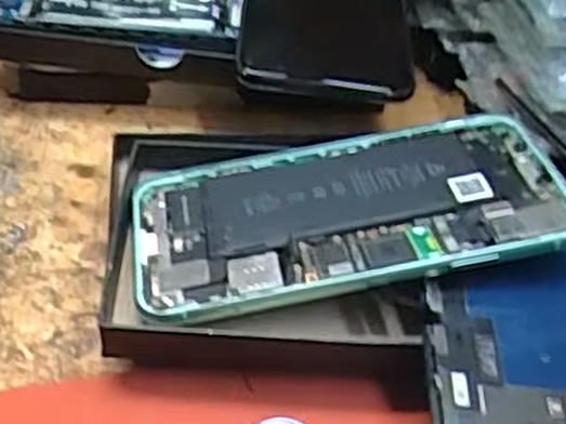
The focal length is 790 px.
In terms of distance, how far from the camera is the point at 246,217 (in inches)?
10.77

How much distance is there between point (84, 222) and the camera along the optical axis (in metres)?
0.31

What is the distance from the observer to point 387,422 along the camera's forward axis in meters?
0.25

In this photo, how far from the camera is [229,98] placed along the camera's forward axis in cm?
36.5

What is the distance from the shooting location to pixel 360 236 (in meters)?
0.26

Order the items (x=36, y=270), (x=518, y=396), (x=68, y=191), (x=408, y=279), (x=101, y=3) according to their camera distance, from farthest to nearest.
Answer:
(x=101, y=3) → (x=68, y=191) → (x=36, y=270) → (x=408, y=279) → (x=518, y=396)

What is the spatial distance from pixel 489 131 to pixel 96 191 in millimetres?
158

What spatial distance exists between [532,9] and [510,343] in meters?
0.12

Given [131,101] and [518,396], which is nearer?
[518,396]

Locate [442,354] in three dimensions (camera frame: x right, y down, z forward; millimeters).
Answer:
(47, 42, 232)

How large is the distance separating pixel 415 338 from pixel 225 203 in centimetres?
8.5

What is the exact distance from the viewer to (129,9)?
357 millimetres

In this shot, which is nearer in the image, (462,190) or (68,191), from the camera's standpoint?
(462,190)

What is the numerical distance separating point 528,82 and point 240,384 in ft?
0.52

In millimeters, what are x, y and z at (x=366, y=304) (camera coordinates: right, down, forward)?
(26, 29, 246)

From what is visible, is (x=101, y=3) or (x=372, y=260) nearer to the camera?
(x=372, y=260)

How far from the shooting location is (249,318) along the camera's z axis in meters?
0.25

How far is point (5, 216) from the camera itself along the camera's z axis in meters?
0.31

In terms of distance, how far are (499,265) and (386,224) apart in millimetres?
39

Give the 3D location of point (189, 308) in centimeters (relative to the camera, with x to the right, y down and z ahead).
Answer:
(-2.9, 3.0, 24.6)

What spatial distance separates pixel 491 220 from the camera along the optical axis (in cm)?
25.8

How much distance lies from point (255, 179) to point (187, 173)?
0.03 metres

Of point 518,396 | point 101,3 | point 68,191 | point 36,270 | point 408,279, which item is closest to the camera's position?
point 518,396
